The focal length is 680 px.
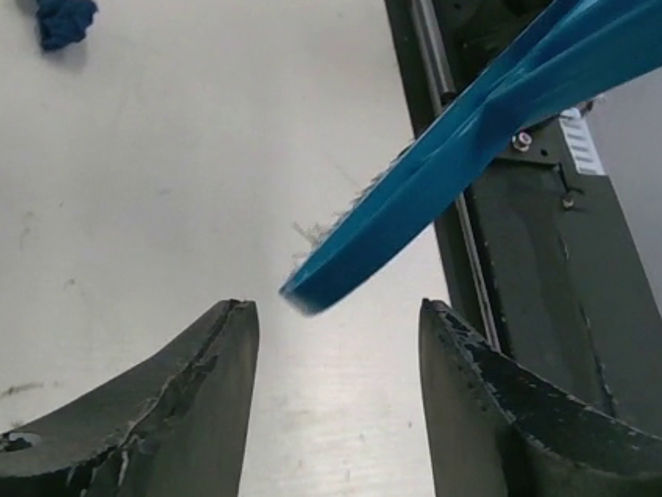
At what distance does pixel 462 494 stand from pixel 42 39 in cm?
38.5

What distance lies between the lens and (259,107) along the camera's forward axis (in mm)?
432

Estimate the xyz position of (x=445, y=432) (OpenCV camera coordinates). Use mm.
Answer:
(18, 28, 105)

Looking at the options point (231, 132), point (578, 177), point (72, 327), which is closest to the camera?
point (72, 327)

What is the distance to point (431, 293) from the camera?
0.408 metres

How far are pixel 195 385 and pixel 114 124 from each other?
1.063ft

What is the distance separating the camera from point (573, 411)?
3.50 inches

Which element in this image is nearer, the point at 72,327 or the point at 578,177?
the point at 72,327

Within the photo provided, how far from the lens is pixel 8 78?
380 mm

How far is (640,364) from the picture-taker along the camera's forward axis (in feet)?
1.438

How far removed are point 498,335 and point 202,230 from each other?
193 mm

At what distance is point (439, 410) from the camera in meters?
0.113

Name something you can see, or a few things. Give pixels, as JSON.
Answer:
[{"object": "brush handle", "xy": [606, 55]}]

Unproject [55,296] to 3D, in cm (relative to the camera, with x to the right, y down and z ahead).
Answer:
(-13.2, 2.3, 33.1)

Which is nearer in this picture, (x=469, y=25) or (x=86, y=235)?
(x=86, y=235)

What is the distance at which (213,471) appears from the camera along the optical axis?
10.2 cm

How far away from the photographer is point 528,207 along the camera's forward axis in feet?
1.549

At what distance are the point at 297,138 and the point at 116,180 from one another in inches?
4.57
